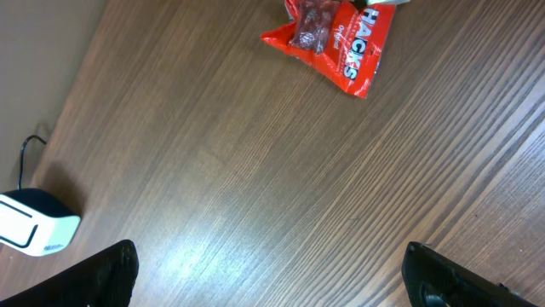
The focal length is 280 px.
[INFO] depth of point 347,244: 39.9 cm
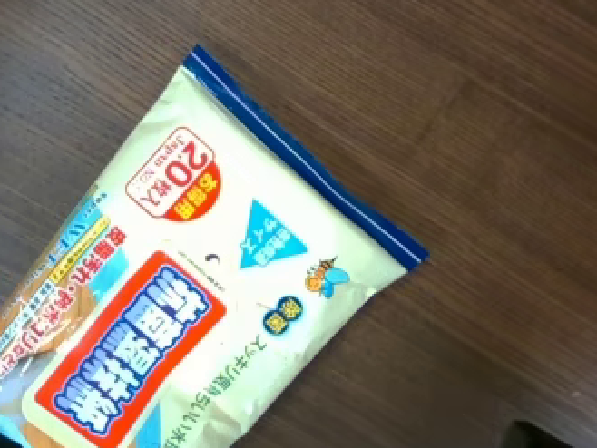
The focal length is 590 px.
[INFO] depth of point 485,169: 29.4 cm
